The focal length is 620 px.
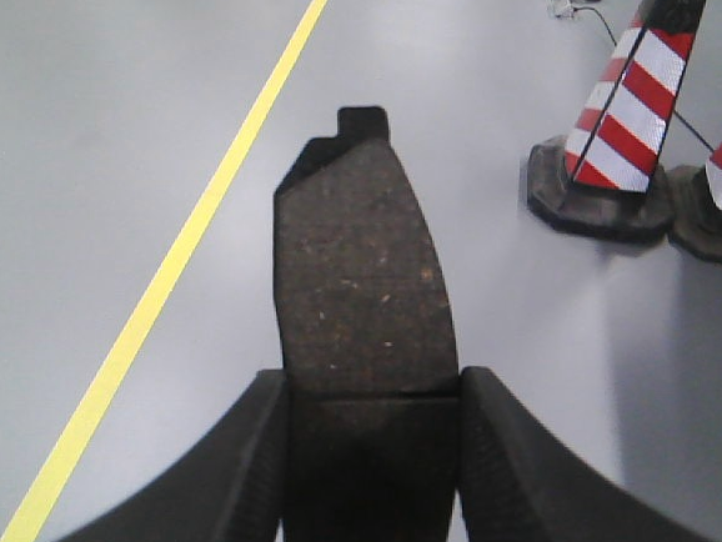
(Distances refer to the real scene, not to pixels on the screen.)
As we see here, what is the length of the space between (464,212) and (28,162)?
3.900 ft

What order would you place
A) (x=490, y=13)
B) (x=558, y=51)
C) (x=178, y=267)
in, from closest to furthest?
(x=178, y=267) < (x=558, y=51) < (x=490, y=13)

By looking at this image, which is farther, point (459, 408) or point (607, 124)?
point (607, 124)

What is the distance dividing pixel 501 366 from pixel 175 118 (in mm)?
1221

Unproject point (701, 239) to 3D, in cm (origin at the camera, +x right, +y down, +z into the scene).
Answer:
(87.7, -8.2, 158.0)

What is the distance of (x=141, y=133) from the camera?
1.82 m

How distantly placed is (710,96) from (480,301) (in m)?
1.32

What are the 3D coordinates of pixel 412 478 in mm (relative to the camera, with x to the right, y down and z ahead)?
(11, 43, 129)

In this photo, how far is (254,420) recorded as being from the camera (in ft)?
0.36

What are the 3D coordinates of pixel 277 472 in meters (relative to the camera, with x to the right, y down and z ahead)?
(-0.015, 0.038, 0.116)

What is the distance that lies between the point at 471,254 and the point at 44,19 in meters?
1.81

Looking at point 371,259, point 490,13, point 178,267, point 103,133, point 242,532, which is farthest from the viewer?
point 490,13

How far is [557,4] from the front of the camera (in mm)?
2530

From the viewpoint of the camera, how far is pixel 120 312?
1.38 metres

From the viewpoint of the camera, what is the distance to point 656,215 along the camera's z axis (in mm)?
1585

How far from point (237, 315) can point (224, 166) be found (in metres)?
0.53

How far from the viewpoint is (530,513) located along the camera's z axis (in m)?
0.08

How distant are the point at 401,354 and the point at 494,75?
2.17m

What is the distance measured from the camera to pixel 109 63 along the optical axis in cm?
207.0

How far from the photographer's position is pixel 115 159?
1.73 m

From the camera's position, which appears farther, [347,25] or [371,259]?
[347,25]

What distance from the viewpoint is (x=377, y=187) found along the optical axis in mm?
129

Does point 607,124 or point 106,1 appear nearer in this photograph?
point 607,124
